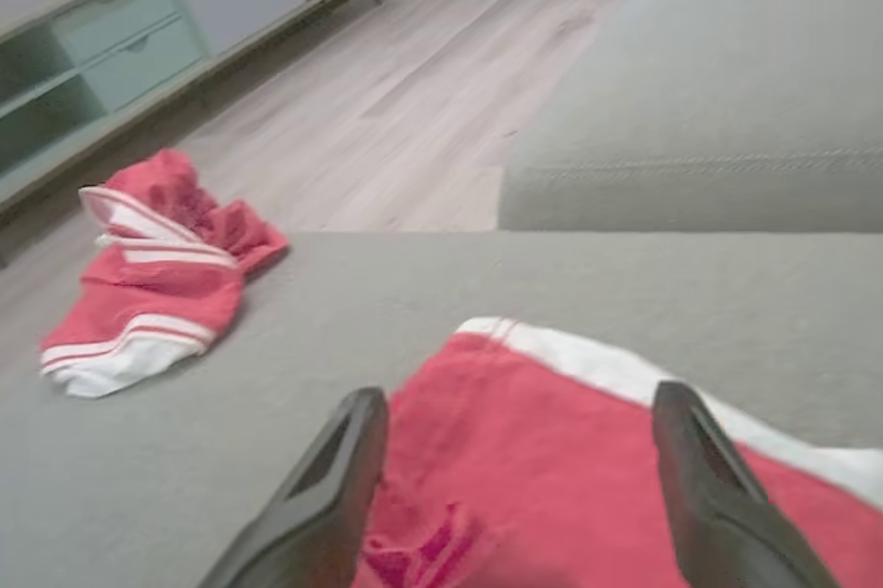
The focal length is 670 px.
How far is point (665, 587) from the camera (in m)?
0.17
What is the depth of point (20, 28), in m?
1.80
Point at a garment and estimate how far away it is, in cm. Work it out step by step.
Pixel: (182, 243)
Edge pixels: (56, 382), (205, 193)
Size in the image = sqrt((205 - 56)^2 + (382 - 193)^2) = 241 px
Real size ≈ 16.8 cm
Depth = focal length * real size / size in the image = 670 * 16.8 / 241 = 46.7 cm
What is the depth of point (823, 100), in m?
0.47
